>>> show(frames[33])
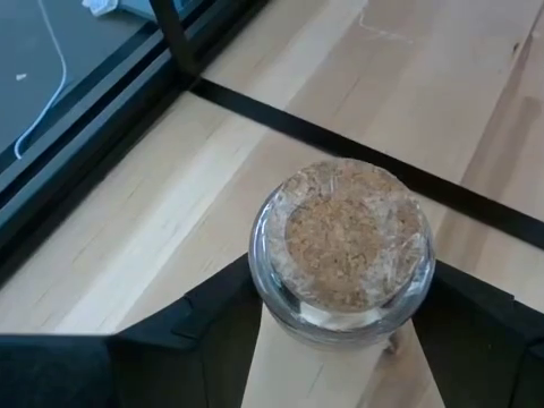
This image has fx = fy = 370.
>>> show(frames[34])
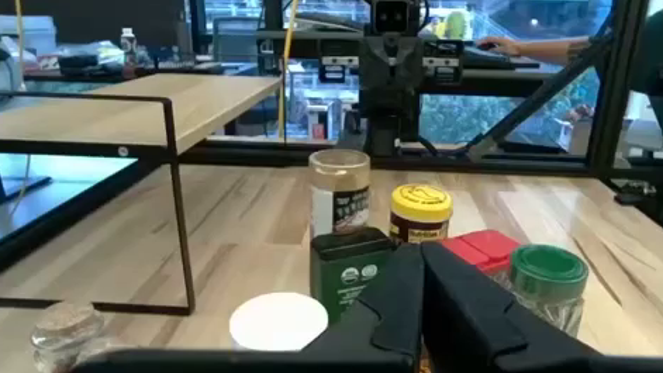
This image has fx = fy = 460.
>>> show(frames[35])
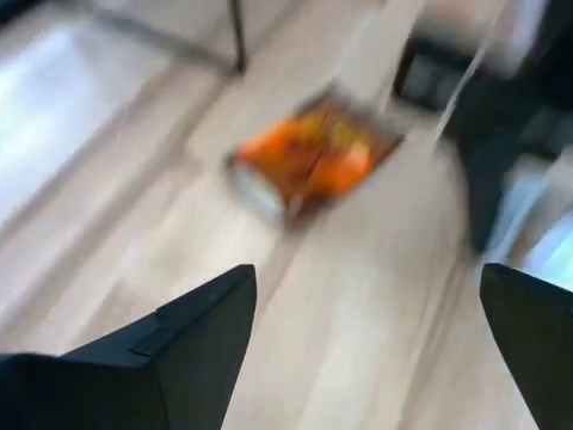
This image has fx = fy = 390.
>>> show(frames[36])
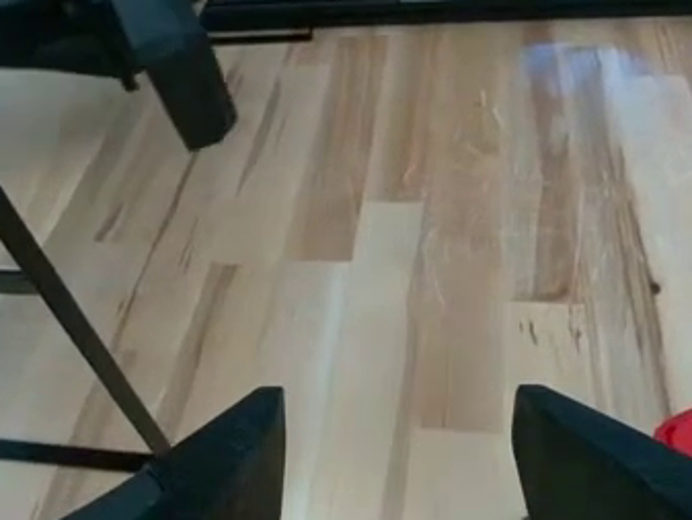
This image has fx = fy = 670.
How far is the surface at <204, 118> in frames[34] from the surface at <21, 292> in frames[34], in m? 0.225 m.
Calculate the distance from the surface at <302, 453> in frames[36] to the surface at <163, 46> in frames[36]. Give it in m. 0.202 m.
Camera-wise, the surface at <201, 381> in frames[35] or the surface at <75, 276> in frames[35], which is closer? The surface at <201, 381> in frames[35].
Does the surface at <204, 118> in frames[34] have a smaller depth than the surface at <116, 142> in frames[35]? No.
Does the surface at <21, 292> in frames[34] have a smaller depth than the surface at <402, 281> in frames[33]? No.
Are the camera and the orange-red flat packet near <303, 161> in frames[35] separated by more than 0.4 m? No.
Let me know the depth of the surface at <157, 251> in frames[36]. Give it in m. 0.426 m.
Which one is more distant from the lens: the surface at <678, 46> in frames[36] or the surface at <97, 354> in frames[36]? The surface at <678, 46> in frames[36].
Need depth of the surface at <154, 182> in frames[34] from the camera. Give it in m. 0.695 m.
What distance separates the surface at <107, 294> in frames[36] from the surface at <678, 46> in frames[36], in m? 0.454 m.
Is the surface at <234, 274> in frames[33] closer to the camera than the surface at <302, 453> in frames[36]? Yes.
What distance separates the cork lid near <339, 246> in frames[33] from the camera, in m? 0.075 m.
